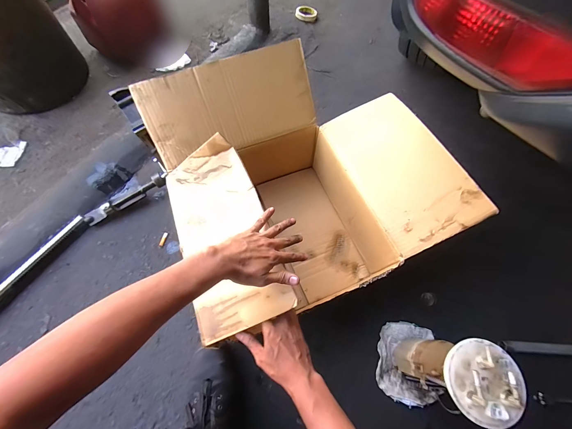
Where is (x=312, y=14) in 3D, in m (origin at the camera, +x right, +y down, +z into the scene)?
(0.129, -0.958, 1.239)

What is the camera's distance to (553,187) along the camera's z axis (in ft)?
2.512

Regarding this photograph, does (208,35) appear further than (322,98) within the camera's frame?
Yes

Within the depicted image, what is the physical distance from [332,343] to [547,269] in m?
0.693

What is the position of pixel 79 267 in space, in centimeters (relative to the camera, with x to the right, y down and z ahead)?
(-61.1, 15.7, 76.6)

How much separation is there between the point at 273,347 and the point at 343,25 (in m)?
1.398

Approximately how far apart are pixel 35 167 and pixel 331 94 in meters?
1.121

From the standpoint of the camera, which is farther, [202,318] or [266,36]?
[266,36]

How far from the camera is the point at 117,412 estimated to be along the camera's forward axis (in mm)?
624

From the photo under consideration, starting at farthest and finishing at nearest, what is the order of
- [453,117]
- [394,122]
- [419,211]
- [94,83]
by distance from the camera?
1. [94,83]
2. [453,117]
3. [394,122]
4. [419,211]

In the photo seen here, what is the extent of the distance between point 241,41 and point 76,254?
101.6 cm

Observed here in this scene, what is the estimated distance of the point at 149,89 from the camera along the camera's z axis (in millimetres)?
589

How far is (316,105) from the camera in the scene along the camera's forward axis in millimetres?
1034

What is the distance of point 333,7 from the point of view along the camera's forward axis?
1271 mm

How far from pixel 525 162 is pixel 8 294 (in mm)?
1569

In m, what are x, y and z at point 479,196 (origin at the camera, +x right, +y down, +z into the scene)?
(0.397, -0.037, 0.531)

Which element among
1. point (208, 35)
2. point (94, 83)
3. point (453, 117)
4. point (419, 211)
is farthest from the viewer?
point (208, 35)

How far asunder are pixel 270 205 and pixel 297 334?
46.1 cm

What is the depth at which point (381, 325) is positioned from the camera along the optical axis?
2.291 ft

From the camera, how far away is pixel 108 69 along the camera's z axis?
1100 millimetres

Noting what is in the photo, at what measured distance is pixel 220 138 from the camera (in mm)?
556

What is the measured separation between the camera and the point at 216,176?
0.586 metres

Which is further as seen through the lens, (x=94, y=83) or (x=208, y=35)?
(x=208, y=35)
